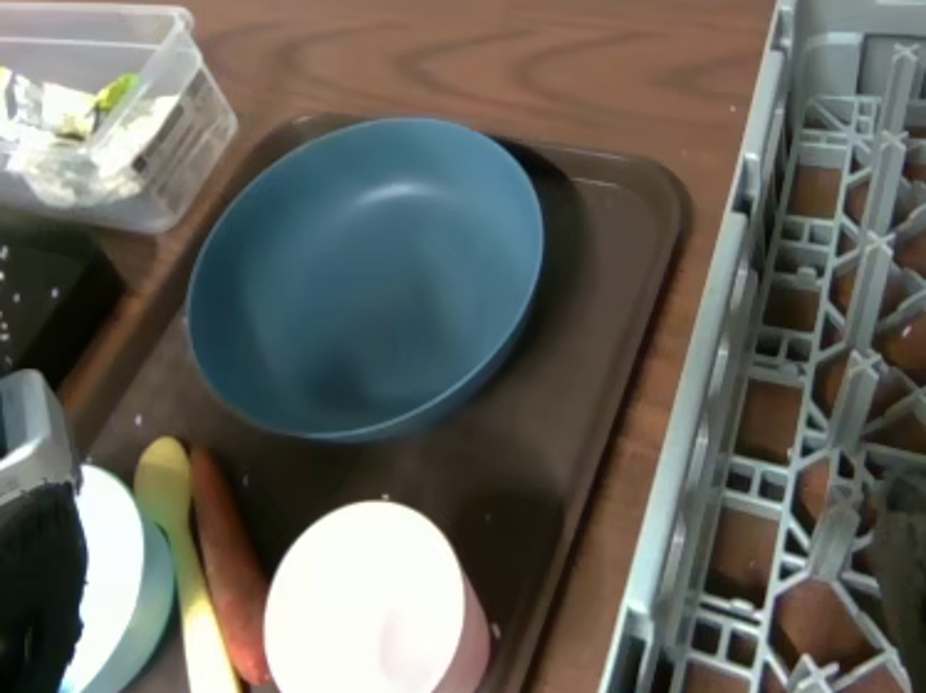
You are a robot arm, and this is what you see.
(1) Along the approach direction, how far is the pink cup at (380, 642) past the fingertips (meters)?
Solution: About 0.127 meters, forward only.
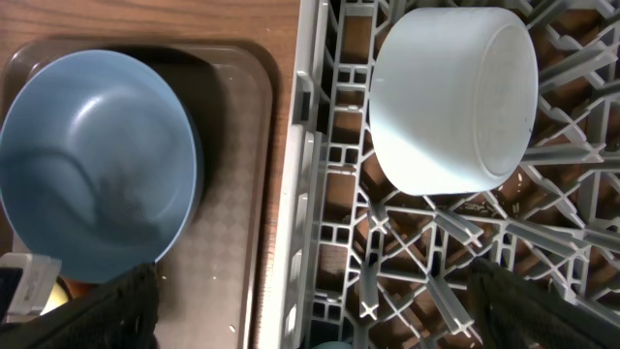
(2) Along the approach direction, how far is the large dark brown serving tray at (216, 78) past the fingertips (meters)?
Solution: About 0.238 meters, forward only.
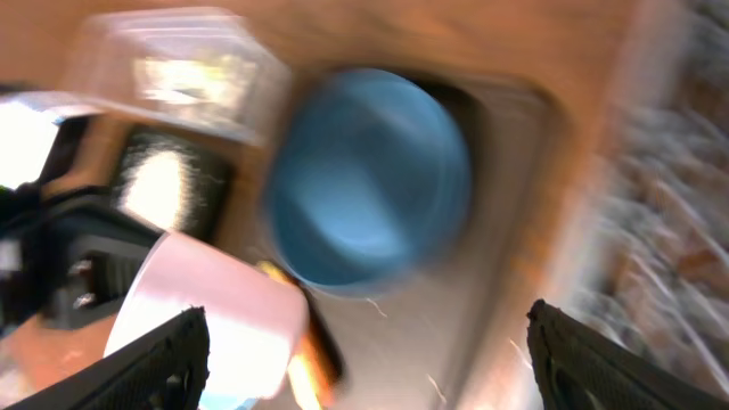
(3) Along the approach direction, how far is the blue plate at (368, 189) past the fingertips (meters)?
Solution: About 0.278 meters, forward only.
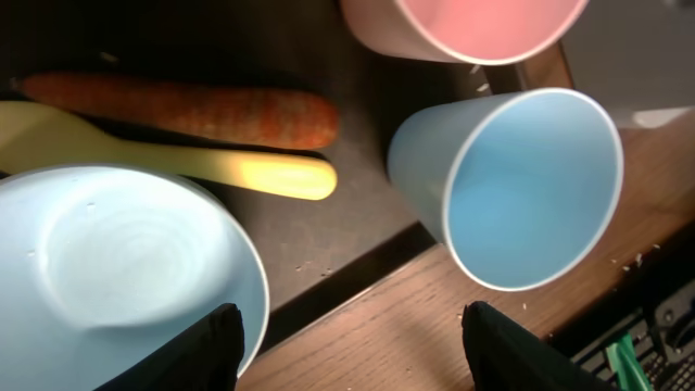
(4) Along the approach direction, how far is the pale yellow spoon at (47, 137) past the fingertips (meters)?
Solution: About 0.073 meters, forward only.
